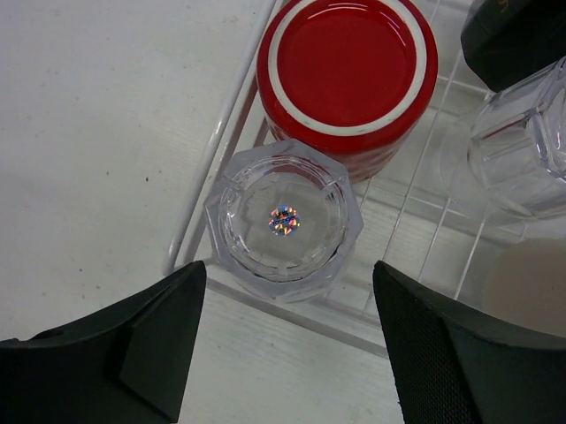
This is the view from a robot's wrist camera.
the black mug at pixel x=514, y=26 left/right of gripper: Right
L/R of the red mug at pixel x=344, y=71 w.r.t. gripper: Right
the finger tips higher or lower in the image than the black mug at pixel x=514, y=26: Lower
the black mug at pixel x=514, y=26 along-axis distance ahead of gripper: 11.1 cm
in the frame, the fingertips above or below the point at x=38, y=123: Below
